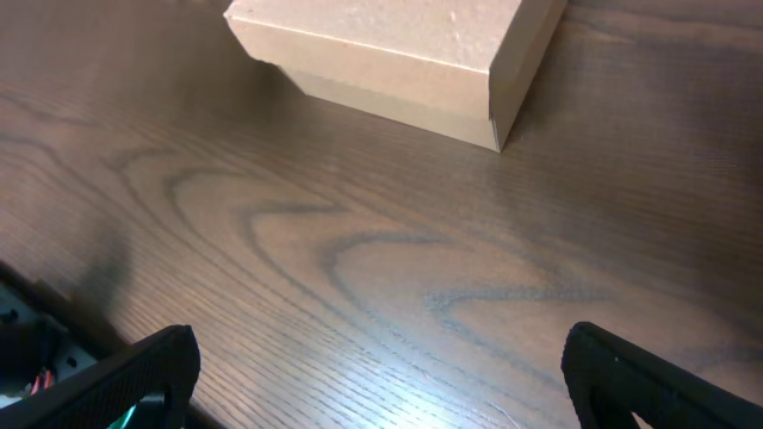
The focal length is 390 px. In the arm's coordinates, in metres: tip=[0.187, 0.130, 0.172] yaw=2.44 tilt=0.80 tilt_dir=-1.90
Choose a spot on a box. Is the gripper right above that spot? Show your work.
Box: pixel (427, 63)
Spot straight below the gripper: (475, 340)
Error right in the image ~ -0.002 m
Error up in the image ~ 0.141 m
Image right, in the arm's axes = (cos(yaw), sin(yaw)) = (cos(2.44), sin(2.44)) = (-0.764, 0.645)
Image up, in the arm's axes = (-sin(yaw), cos(yaw)) = (-0.645, -0.764)
Move = error right * image right + error up * image up = -0.002 * (-0.764, 0.645) + 0.141 * (-0.645, -0.764) = (-0.089, -0.109) m
New position = tip + move = (0.187, 0.130) + (-0.089, -0.109) = (0.098, 0.021) m
Length of the move = sqrt((-0.089)**2 + (-0.109)**2) = 0.141 m
Lined up (within 0.02 m)? 0.141 >= 0.02, so no
